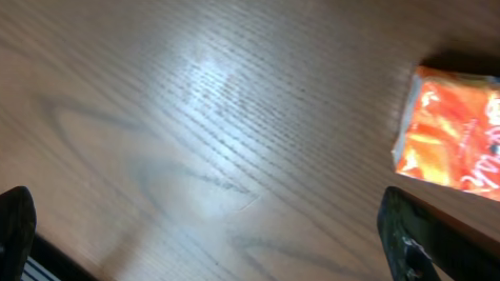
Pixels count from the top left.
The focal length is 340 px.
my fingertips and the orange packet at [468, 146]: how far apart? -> 13.3 cm
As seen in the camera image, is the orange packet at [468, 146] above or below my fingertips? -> above
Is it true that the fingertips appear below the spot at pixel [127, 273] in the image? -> no
